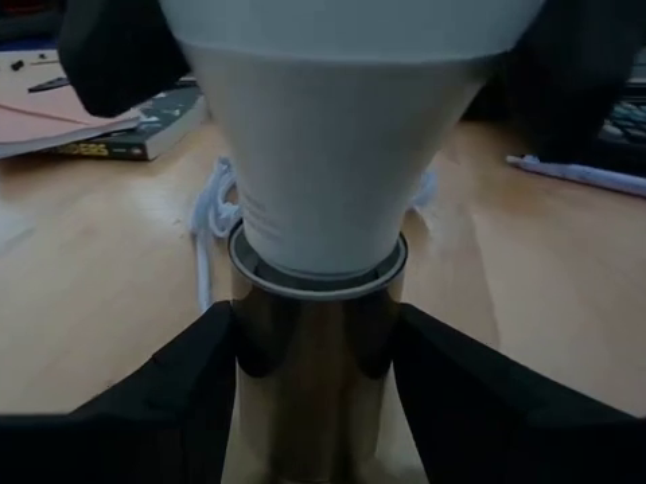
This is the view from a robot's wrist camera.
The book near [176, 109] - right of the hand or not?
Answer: No.
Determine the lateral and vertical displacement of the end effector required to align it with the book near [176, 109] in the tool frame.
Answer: 104 millimeters to the left / 36 millimeters up.
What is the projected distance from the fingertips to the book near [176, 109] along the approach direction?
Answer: 338 millimeters.
